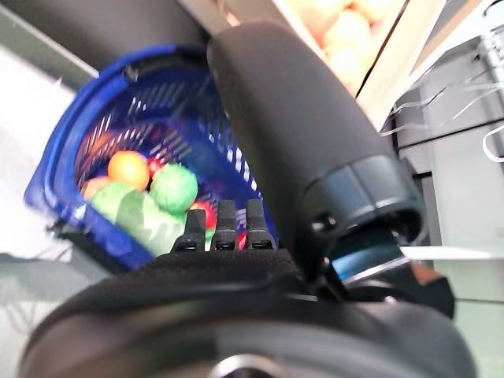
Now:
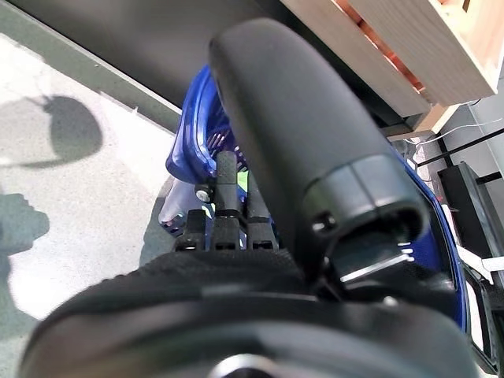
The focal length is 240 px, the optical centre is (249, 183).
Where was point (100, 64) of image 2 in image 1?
[16, 29]
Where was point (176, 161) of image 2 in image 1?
[32, 195]
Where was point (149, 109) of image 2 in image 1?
[73, 84]
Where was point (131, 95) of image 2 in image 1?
[52, 67]
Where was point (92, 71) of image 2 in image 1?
[6, 36]
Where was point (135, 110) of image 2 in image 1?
[55, 85]
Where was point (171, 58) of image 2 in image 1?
[94, 35]
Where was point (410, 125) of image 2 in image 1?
hidden
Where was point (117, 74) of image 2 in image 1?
[37, 41]
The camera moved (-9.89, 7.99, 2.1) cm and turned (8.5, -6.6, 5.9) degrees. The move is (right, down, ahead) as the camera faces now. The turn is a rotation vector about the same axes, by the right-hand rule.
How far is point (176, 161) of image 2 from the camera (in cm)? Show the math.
Same point in image 1: (32, 195)
Lens distortion: small
Without the rotation = (32, 195) rotated by (-8.5, 6.6, -5.9) degrees = (77, 248)
Shift in x = 77 − 176 = -99 px
Pixels from centre = 77 − 249 = -172 px
Depth = (focal length × move right − pixels from centre × move ahead) / shift = (240 × (-9.89) − (-172) × 2.1) / (-99) = (-2373.6 − (-361.2)) / (-99) = -2012.4 / (-99) = 20.3 cm
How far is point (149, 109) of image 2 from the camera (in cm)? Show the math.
Same point in image 1: (73, 84)
Lens distortion: small
Without the rotation = (73, 84) rotated by (-8.5, 6.6, -5.9) degrees = (112, 144)
Shift in x = 112 − 149 = -37 px
Pixels from centre = 112 − 249 = -137 px
Depth = (focal length × move right − pixels from centre × move ahead) / shift = (240 × (-9.89) − (-137) × 2.1) / (-37) = (-2373.6 − (-287.7)) / (-37) = -2085.9 / (-37) = 56.4 cm
